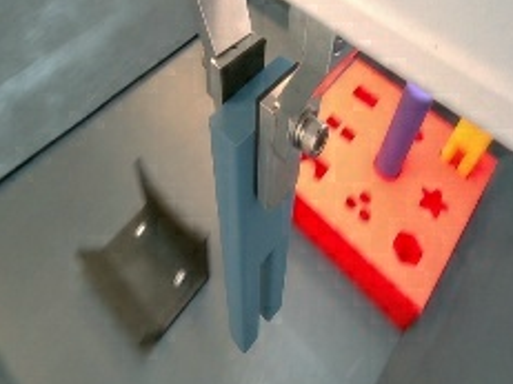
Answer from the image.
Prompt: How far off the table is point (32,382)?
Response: 0.0 cm

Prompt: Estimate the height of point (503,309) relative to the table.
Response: 7.4 cm

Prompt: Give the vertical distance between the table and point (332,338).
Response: 0.0 cm

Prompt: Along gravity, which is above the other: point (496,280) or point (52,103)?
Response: point (496,280)

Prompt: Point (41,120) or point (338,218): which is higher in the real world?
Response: point (338,218)

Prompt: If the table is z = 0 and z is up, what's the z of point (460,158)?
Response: 5.7 cm

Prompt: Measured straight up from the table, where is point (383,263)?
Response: 5.0 cm

